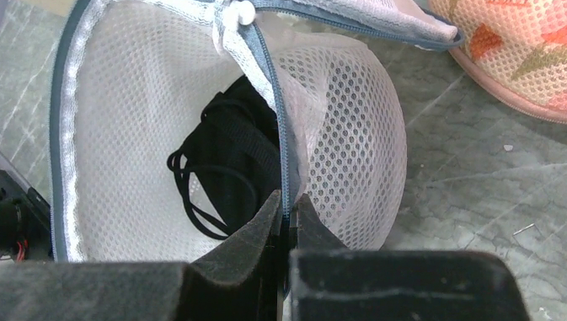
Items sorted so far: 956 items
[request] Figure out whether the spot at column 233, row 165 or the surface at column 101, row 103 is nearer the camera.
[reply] the surface at column 101, row 103
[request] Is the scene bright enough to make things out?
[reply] Yes, it's well lit.
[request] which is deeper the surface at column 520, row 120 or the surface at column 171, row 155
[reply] the surface at column 171, row 155
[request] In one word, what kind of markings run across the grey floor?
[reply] Veins
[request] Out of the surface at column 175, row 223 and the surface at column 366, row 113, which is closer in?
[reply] the surface at column 366, row 113
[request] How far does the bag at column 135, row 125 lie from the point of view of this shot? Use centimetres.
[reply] roughly 21.6 cm
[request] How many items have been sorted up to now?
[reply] 956 items
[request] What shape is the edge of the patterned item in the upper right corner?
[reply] Its edge is curved and rounded.
